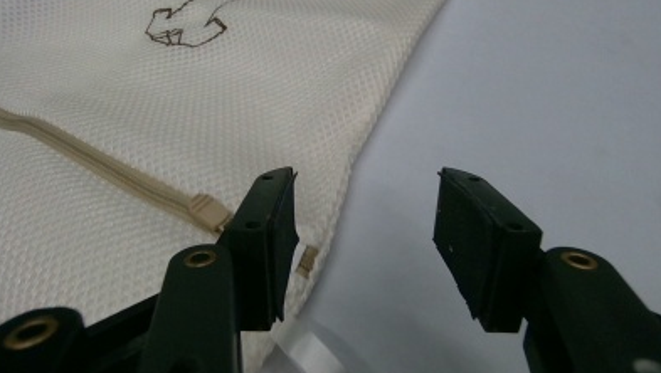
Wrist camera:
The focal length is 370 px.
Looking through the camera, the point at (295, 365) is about 127 mm away.
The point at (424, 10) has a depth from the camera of 230 mm.
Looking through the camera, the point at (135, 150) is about 174 mm away.
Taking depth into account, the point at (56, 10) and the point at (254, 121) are 183 mm apart.
